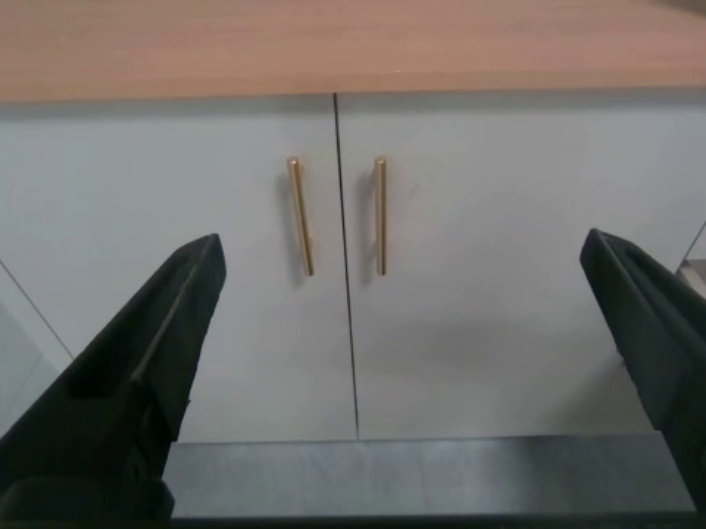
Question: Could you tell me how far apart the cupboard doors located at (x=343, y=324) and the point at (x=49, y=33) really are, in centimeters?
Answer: Roughly 41.3cm.

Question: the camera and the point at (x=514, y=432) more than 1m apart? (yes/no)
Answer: No.

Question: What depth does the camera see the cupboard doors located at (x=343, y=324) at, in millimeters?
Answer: Roughly 599mm.

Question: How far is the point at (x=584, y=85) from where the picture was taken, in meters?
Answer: Roughly 0.364m.

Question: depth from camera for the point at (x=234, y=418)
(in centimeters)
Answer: Roughly 78.6cm.

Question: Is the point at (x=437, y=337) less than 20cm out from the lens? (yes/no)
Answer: No.

